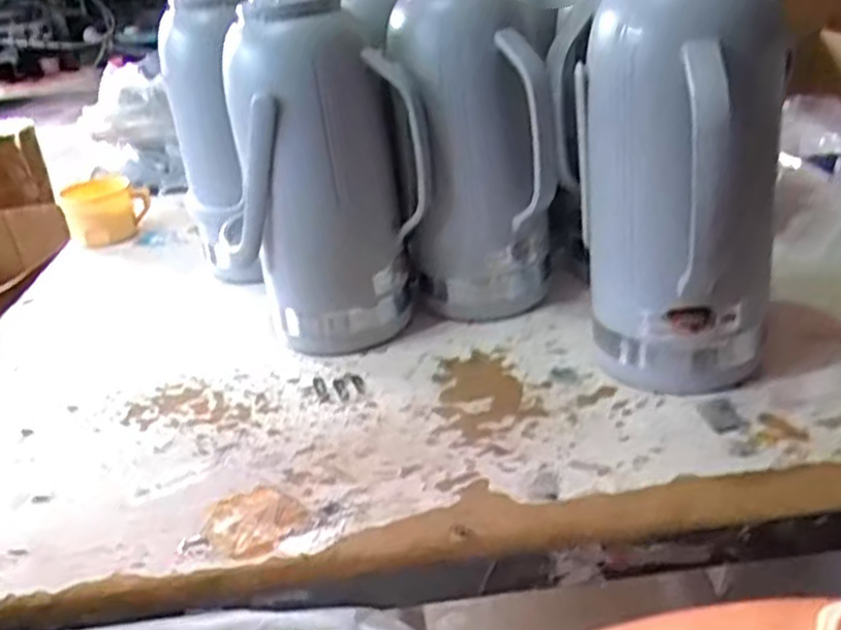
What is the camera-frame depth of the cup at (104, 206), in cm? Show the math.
Opposite edges: (58, 205), (150, 205)
True size parallel to the image plane ≈ 13.9 cm
Apparent size = 150 − 58 = 92 px
Focal length ≈ 800 px
Distance from the camera = focal length × true size ÷ apparent size = 800 × 13.9 ÷ 92 = 120.9 cm
